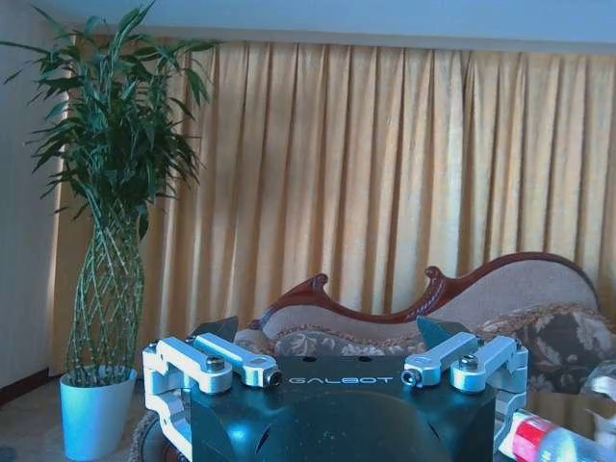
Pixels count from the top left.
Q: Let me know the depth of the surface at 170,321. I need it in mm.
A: 2473 mm
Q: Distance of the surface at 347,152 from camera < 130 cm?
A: no
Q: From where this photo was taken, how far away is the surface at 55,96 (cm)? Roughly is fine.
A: 237 cm
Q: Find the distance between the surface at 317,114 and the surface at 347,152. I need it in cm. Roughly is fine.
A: 32 cm
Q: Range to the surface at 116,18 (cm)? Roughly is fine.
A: 221 cm
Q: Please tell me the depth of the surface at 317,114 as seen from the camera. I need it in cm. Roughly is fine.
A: 247 cm
